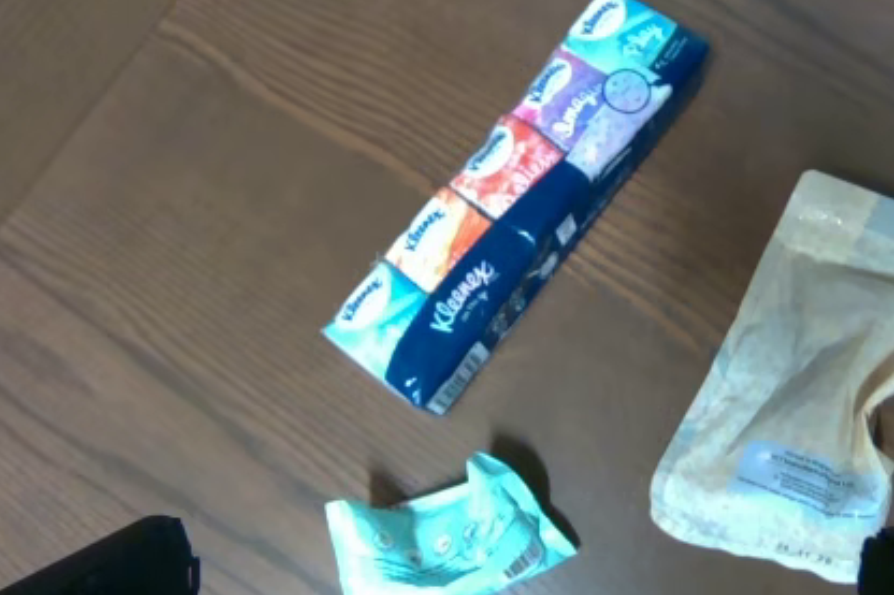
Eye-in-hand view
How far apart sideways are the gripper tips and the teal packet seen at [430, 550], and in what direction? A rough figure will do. 5 cm to the left
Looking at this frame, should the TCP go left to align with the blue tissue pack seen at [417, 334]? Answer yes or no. yes
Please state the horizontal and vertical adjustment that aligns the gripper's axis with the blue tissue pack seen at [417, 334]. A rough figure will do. 6 cm to the left / 10 cm down
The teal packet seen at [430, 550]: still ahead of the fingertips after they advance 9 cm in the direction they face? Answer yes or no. yes
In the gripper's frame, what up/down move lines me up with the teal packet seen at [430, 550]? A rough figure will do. 21 cm down
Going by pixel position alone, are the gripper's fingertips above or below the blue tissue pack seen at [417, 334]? below
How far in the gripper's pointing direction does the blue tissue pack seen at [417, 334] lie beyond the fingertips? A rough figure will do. around 26 cm
